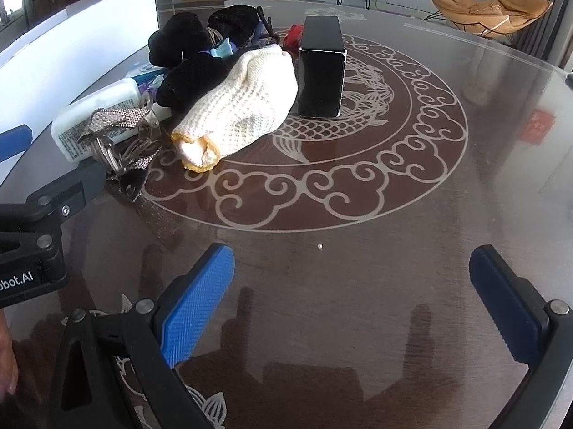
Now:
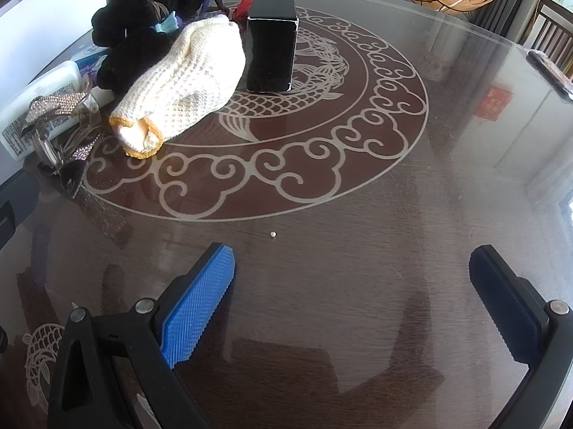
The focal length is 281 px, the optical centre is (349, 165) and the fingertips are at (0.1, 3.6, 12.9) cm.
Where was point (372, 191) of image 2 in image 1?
[411, 211]
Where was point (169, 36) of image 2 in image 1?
[225, 62]
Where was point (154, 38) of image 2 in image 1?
[211, 63]
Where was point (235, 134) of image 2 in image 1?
[287, 155]
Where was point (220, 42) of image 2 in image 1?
[274, 70]
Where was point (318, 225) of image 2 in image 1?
[361, 240]
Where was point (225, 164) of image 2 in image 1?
[278, 182]
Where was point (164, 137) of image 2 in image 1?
[222, 154]
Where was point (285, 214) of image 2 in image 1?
[332, 229]
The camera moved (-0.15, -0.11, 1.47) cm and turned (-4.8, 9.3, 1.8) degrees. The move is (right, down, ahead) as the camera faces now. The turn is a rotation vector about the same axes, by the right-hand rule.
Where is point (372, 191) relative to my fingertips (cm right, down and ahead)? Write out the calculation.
Match in image 1: (411, 211)
Lens distortion: small
Corrected for the turn = (411, 211) rotated by (4.8, -9.3, -1.8) degrees = (365, 185)
Shift in x = 365 - 372 = -7 px, too small to triangulate
Depth ~ 15.7 cm
Right of the camera = (x - centre x) * depth / focal length = (372 - 349) * 15.7 / 281 = 1.3 cm
Down from the camera = (y - centre y) * depth / focal length = (191 - 165) * 15.7 / 281 = 1.5 cm
From the fingertips = (right, down, depth) - fingertips = (1.3, 1.5, 15.7) - (0.1, 3.6, 12.9) = (1.2, -2.1, 2.8) cm
Is that point where the fingertips would close? no
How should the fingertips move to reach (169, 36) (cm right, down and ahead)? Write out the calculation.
Match in image 1: (225, 62)
Lens distortion: too large to triangulate
Depth ~ 15.3 cm
Right of the camera ~ -12.8 cm
Down from the camera ~ -9.2 cm
From the fingertips = (right, down, depth) - fingertips = (-12.8, -9.2, 15.3) - (0.1, 3.6, 12.9) = (-12.9, -12.8, 2.4) cm
Is that point where the fingertips would close? no
